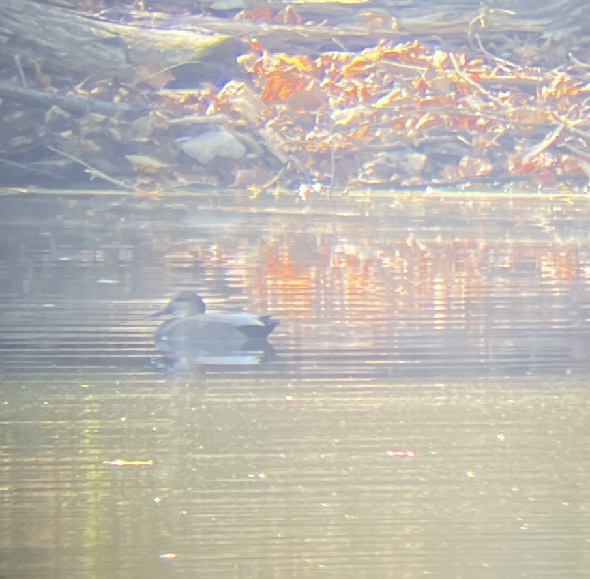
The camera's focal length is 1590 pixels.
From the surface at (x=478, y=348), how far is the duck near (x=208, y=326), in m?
0.79
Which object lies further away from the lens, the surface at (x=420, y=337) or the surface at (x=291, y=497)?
surface at (x=420, y=337)
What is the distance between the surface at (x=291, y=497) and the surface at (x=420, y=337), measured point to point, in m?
1.07
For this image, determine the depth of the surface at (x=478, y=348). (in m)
4.57
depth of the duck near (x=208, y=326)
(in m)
4.65
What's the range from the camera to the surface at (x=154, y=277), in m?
5.30
